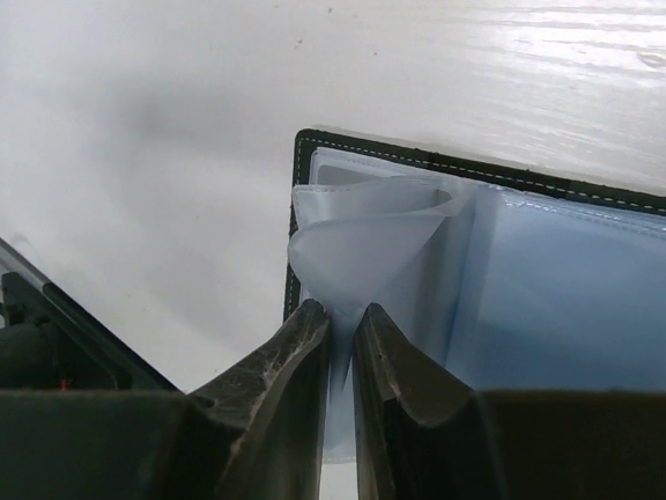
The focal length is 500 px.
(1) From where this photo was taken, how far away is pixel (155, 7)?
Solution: 0.245 metres
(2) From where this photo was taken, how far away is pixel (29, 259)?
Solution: 0.419 metres
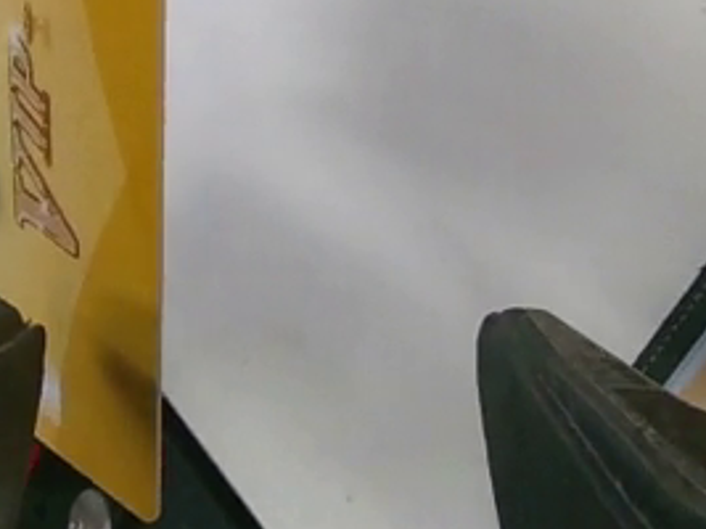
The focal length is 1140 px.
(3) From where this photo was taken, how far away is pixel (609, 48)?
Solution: 0.296 metres
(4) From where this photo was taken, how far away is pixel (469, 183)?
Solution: 0.325 metres
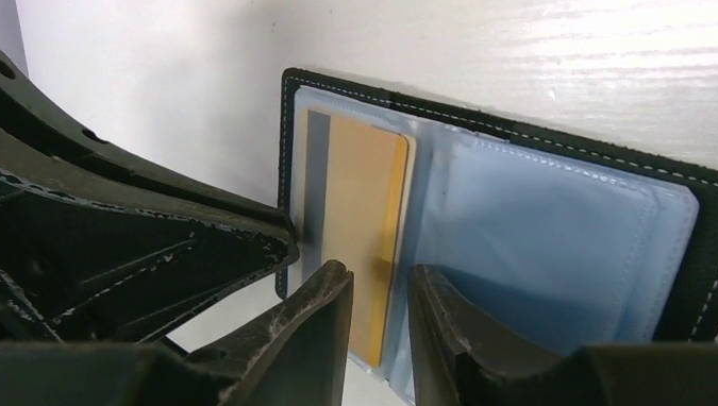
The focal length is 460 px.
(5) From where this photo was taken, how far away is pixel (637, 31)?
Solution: 0.100 metres
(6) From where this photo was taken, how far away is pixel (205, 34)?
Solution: 0.235 metres
